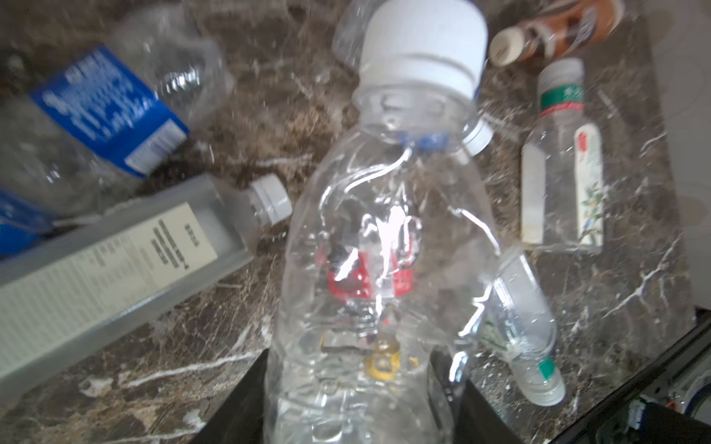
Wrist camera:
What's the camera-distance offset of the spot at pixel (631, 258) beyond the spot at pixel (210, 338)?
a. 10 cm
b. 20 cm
b
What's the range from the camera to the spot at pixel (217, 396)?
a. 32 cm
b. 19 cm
b
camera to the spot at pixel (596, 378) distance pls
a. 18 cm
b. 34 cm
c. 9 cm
b
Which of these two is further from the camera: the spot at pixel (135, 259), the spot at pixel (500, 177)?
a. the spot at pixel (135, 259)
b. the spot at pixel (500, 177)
b
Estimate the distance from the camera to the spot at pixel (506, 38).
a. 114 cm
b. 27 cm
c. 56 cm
b
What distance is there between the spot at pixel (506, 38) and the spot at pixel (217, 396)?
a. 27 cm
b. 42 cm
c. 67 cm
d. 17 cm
b
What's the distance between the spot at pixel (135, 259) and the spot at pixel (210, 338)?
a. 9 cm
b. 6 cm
a
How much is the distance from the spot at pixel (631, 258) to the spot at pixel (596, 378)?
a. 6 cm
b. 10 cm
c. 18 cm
c
